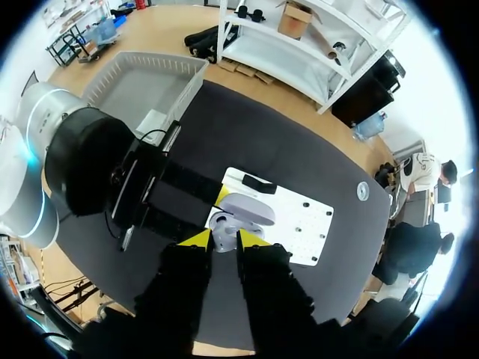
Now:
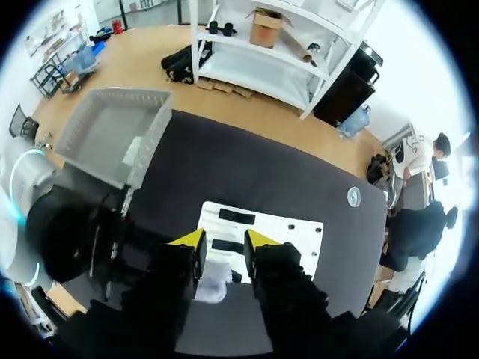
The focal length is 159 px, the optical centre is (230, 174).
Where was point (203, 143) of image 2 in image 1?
[232, 113]
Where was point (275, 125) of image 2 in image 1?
[293, 114]
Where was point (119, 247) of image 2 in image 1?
[152, 187]
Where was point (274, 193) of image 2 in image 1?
[293, 170]
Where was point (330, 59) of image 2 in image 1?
[354, 60]
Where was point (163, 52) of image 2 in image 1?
[187, 30]
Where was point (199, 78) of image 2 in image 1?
[222, 58]
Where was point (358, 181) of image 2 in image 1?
[368, 177]
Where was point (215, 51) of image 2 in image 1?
[240, 35]
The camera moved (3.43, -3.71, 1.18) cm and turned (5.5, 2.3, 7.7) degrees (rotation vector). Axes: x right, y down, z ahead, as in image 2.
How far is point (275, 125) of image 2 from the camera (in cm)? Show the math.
Same point in image 1: (293, 114)
Lens distortion: too large to triangulate
Estimated depth ≈ 131.9 cm
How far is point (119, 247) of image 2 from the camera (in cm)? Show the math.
Same point in image 1: (152, 187)
Lens distortion: too large to triangulate
Estimated depth ≈ 11.5 cm
